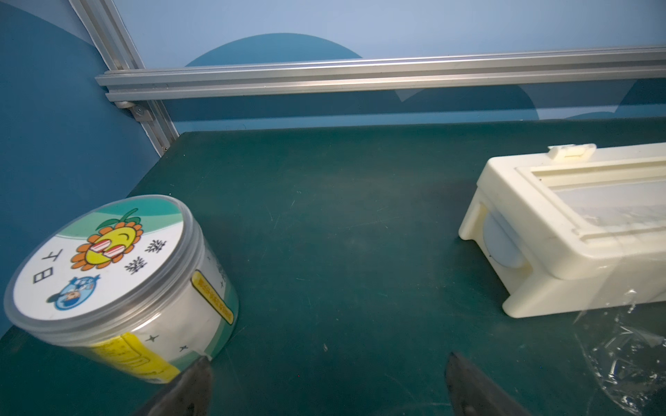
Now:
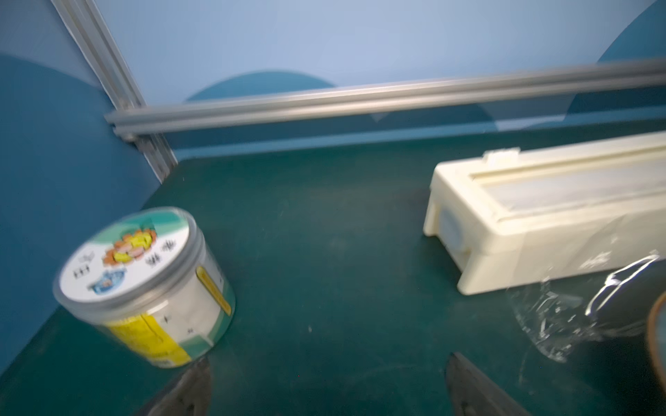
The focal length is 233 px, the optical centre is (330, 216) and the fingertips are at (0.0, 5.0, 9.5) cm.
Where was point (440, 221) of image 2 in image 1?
[484, 225]
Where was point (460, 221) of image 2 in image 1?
[521, 231]
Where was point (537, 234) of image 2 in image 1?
[636, 259]
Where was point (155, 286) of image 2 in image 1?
[138, 299]
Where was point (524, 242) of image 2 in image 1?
[616, 267]
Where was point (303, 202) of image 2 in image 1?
[317, 190]
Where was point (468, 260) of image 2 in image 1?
[525, 279]
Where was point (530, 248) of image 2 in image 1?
[621, 274]
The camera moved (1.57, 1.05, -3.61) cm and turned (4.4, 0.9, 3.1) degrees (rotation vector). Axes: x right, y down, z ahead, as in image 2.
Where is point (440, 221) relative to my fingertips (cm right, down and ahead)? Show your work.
Same point in image 1: (484, 225)
Lens distortion: small
Corrected for the turn = (484, 225) rotated by (-4.4, -0.9, -3.1) degrees = (480, 235)
Parallax in x = 480 - 440 = 40 px
Pixels from centre = 480 - 330 = 150 px
Depth = (focal length · move right - pixels from centre · move ahead) / parallax = (233 · 1.57 - 150 · (-3.61)) / 40 = (365.81 - (-541.5)) / 40 = 907.31 / 40 = 22.7 cm
Right of the camera = (x - centre x) · depth / focal length = (440 - 330) · 22.7 / 233 = 10.7 cm
Down from the camera = (y - centre y) · depth / focal length = (221 - 216) · 22.7 / 233 = 0.5 cm
Offset = (right, down, depth) - fingertips = (10.7, 0.5, 22.7) - (0.0, 5.0, 9.5) = (10.7, -4.5, 13.2) cm
If I closed now, would that point be between the fingertips? no
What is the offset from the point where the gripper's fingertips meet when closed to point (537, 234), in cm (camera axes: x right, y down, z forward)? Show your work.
Same point in image 1: (636, 259)
Lens distortion: small
Corrected for the turn = (636, 259) rotated by (-4.4, -0.9, -3.1) degrees = (633, 260)
Parallax in x = 633 - 537 = 96 px
Pixels from centre = 633 - 330 = 303 px
Depth = (focal length · move right - pixels from centre · move ahead) / parallax = (233 · 1.57 - 303 · (-3.61)) / 96 = (365.81 - (-1093.83)) / 96 = 1459.64 / 96 = 15.2 cm
Right of the camera = (x - centre x) · depth / focal length = (537 - 330) · 15.2 / 233 = 13.5 cm
Down from the camera = (y - centre y) · depth / focal length = (234 - 216) · 15.2 / 233 = 1.2 cm
Offset = (right, down, depth) - fingertips = (13.5, 1.2, 15.2) - (0.0, 5.0, 9.5) = (13.5, -3.8, 5.7) cm
If I closed now, would that point be between the fingertips? no
